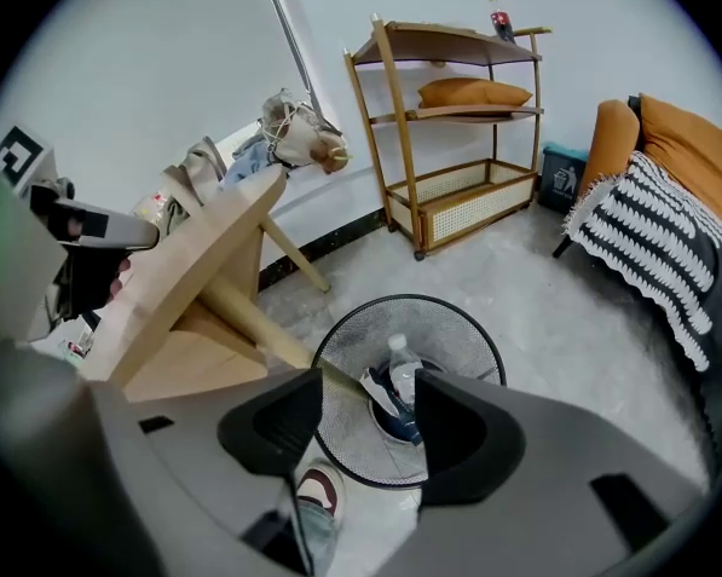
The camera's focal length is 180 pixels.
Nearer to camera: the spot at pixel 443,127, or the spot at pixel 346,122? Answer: spot at pixel 346,122
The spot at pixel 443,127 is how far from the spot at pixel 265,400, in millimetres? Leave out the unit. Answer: 999
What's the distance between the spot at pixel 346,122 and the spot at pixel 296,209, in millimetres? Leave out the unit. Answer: 362
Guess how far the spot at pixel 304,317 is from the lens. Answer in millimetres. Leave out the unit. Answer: 645
